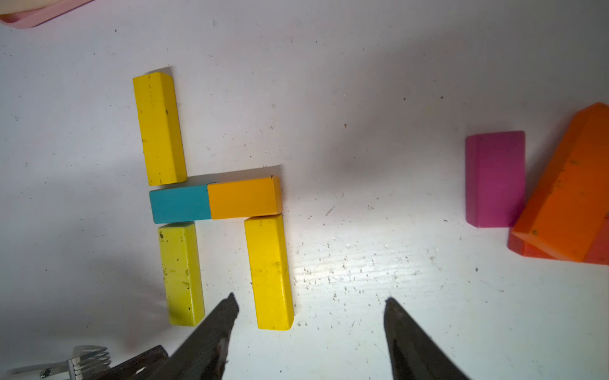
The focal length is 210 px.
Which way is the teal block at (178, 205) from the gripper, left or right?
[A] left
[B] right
[A] left

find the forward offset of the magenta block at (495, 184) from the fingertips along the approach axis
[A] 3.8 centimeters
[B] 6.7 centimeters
[B] 6.7 centimeters

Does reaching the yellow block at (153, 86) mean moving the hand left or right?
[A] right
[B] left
[B] left

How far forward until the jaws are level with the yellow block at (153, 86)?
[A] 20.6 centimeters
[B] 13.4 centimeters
[B] 13.4 centimeters

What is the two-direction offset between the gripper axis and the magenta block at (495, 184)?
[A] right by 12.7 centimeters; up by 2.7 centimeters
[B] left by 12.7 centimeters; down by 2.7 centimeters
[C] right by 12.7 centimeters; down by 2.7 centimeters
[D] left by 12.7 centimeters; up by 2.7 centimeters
[A] right by 12.7 centimeters; up by 2.7 centimeters

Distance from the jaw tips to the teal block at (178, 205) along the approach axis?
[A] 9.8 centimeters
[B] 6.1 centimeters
[A] 9.8 centimeters

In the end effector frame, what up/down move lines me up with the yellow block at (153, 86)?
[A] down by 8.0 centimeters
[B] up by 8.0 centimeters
[B] up by 8.0 centimeters

